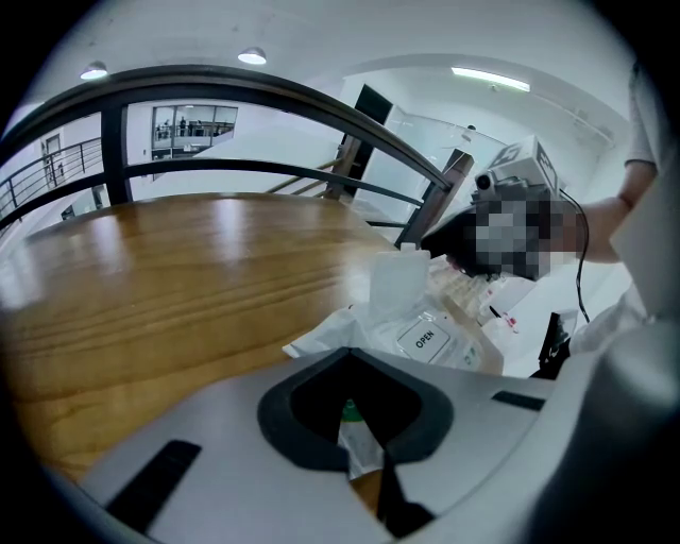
Q1. quick q: the surface at column 199, row 270 under 0.25 m from the cam?
A1. yes

Q2. At what distance from the camera does the surface at column 286, row 278 appear?
A2. 0.19 m

Q3. I'm checking: the surface at column 357, row 148 further than 0.82 m from the camera?
A3. yes

Q4. Measure the straight-line distance from the surface at column 286, row 278 to the surface at column 199, row 270.
A4. 0.10 m

